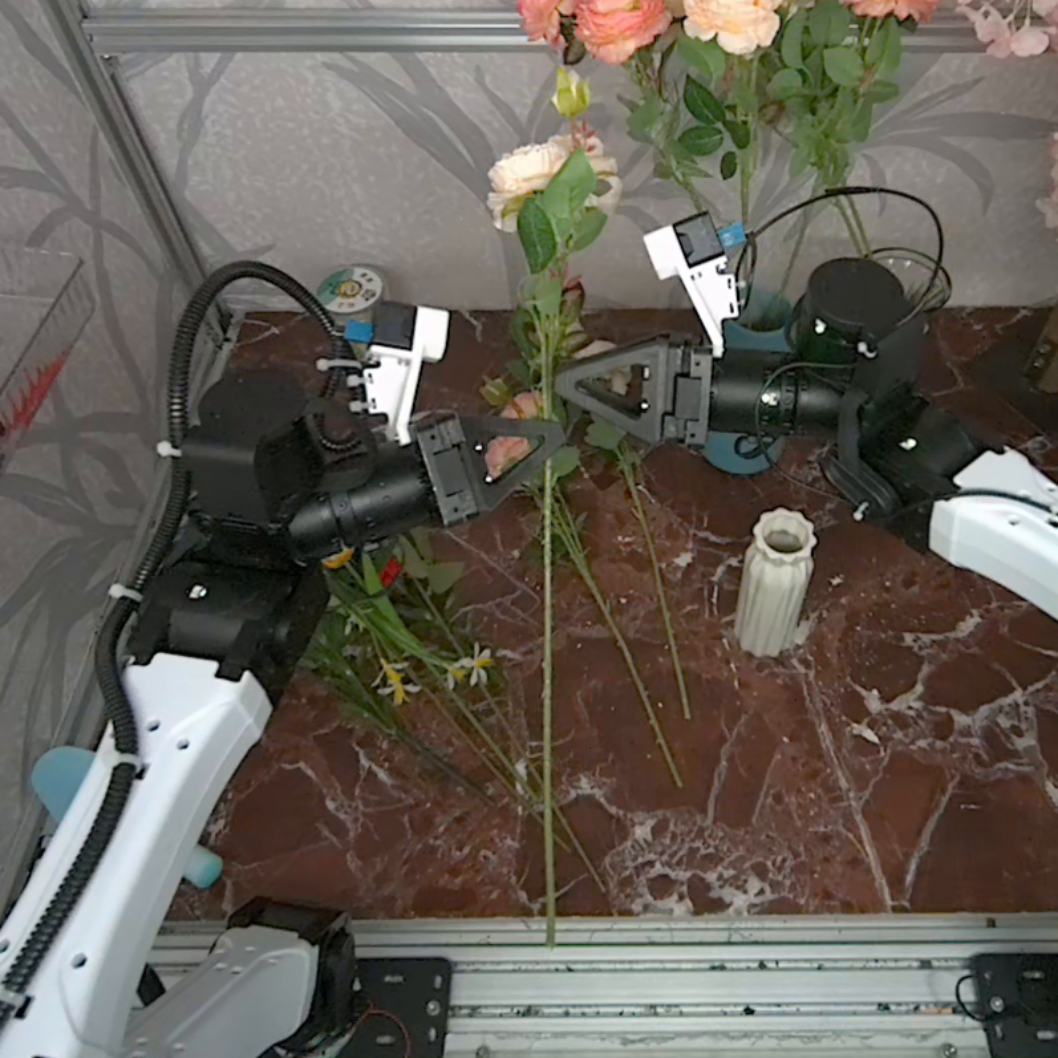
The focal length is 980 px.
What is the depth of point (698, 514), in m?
1.04
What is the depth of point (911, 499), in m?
0.57
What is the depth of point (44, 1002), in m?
0.39
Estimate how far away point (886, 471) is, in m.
0.58
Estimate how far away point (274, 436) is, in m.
0.52
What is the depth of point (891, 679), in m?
0.93
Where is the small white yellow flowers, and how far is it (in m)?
(388, 684), 0.853 m
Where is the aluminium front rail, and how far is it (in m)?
(709, 1010), 0.765 m
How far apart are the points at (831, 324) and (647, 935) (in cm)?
55.2
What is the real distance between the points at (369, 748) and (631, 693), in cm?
24.2
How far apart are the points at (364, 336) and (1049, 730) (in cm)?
70.7
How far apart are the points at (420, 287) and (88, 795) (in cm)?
86.4
